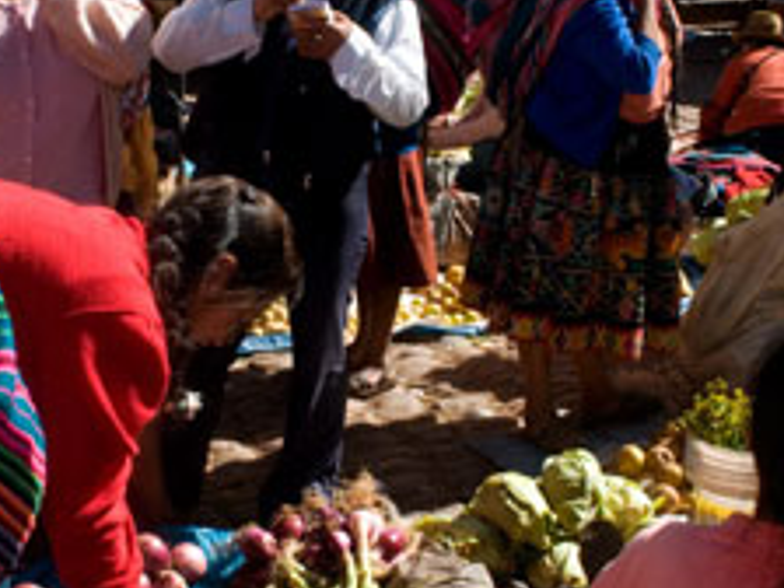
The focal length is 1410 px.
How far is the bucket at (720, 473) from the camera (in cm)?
365.2
